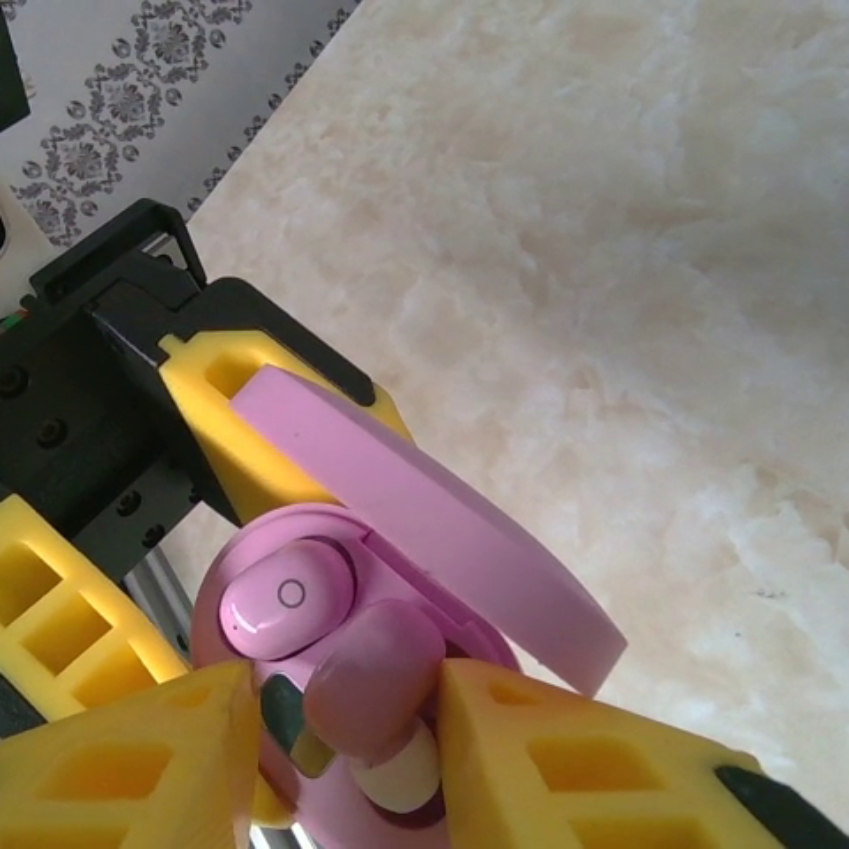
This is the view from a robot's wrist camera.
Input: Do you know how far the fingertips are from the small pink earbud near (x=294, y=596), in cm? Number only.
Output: 1.6
